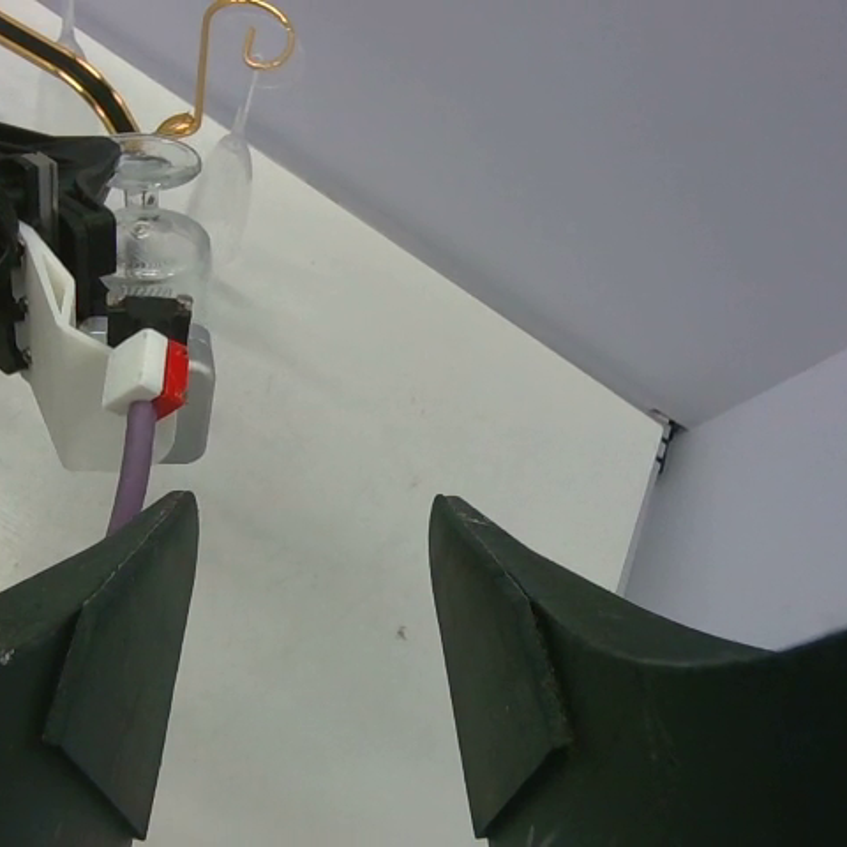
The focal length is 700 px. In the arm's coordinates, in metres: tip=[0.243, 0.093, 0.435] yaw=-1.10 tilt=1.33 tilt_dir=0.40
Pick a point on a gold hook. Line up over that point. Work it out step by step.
Gold hook: at (182, 124)
Where the gripper would land: (151, 683)
Error right in the picture ~ -0.035 m, ignoring height (the point only appears right of the landing spot because of the viewpoint)
Error up in the picture ~ 0.264 m
Picture right, in the arm's axes = (cos(yaw), sin(yaw)) = (cos(-1.10), sin(-1.10)) = (0.454, -0.891)
Picture up, in the arm's axes = (-sin(yaw), cos(yaw)) = (0.891, 0.454)
Move = error right * picture right + error up * picture up = -0.035 * (0.454, -0.891) + 0.264 * (0.891, 0.454) = (0.219, 0.151) m
New position = tip + move = (0.243, 0.093) + (0.219, 0.151) = (0.462, 0.244) m
Length of the move = sqrt(0.219**2 + 0.151**2) = 0.266 m
Lined up before the move (within 0.02 m)? 0.266 >= 0.02, so no
